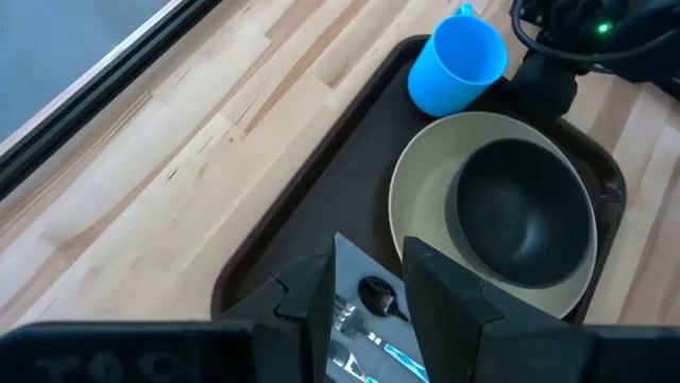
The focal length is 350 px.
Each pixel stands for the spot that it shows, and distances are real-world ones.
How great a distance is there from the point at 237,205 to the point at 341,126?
0.499 feet

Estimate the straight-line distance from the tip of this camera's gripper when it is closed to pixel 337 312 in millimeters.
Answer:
273

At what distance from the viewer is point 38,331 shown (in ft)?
0.116

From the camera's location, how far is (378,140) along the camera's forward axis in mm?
425

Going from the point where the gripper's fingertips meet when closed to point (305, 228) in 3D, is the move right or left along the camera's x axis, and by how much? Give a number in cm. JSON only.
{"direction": "left", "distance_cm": 5.1}

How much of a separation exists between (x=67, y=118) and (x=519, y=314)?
1.483 ft

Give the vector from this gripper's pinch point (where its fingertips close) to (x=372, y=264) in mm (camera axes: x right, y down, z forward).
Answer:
(23, 57, 267)

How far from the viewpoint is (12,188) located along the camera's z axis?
344 millimetres

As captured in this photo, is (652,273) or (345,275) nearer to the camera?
(345,275)

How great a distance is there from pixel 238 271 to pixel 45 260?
186 millimetres

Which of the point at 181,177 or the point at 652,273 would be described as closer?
the point at 181,177

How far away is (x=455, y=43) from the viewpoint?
1.325ft

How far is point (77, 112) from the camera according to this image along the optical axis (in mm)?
363

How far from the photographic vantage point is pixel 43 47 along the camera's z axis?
1.233m

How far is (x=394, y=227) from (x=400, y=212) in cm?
2.3

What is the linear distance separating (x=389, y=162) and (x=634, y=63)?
240mm

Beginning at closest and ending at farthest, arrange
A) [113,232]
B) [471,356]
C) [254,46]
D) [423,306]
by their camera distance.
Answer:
1. [471,356]
2. [423,306]
3. [113,232]
4. [254,46]

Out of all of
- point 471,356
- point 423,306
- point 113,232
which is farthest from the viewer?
point 113,232

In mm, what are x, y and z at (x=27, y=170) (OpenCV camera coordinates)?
(-323, -24, 348)

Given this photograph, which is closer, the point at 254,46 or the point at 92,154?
the point at 92,154

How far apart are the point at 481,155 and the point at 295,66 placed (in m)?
0.248

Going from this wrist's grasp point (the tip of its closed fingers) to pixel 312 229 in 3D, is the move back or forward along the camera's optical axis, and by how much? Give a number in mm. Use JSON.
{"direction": "forward", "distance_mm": 274}

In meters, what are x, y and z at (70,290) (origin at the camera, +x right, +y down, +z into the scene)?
(-0.266, 0.094, 0.332)

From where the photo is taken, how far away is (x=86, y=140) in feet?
1.206

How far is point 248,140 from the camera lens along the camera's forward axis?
39.7 cm

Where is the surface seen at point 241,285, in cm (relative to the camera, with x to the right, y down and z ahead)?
(-10.5, 9.5, 35.7)

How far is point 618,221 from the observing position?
1.467 feet
